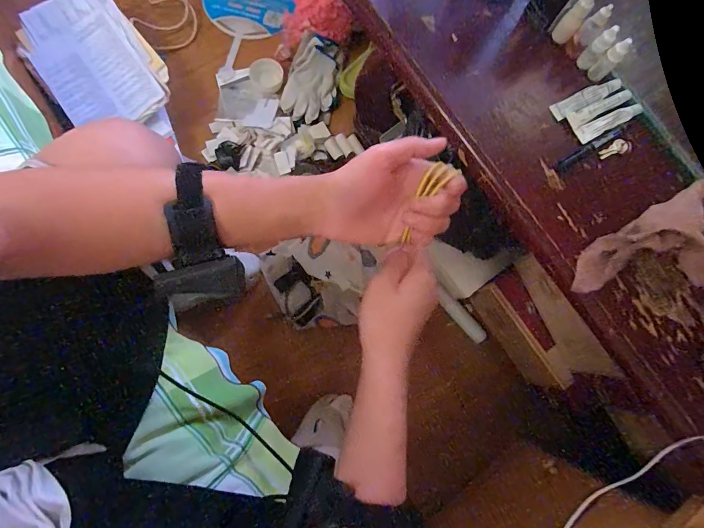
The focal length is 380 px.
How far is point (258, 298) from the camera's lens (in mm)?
908

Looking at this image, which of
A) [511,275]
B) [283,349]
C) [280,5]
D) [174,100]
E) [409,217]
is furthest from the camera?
[280,5]

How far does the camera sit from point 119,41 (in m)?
0.890

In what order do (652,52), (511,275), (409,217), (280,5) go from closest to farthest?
(409,217) → (652,52) → (511,275) → (280,5)

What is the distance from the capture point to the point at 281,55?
1013mm

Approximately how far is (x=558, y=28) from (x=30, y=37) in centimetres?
113.0

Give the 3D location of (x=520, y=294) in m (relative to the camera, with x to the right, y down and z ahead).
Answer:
(0.316, 0.057, 0.711)

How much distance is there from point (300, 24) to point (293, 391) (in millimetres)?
912

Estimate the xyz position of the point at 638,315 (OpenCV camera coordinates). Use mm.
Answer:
(348, 62, 460)

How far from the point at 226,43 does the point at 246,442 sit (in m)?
1.042

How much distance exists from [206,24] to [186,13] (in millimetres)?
67

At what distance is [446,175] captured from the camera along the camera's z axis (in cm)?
34.0

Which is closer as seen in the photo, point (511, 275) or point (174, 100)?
point (511, 275)

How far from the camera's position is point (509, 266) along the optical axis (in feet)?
2.328

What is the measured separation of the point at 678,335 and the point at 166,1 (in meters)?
1.335

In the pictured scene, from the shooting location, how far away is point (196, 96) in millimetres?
1018

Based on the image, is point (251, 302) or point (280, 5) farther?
point (280, 5)

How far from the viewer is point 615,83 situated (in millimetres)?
502

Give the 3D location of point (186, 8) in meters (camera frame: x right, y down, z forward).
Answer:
(-0.453, -0.696, 1.033)

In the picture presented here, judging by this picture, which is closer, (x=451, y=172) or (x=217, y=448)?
(x=451, y=172)

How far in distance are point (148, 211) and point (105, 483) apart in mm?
289

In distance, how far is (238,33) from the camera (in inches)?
42.14

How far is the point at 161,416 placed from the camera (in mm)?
477
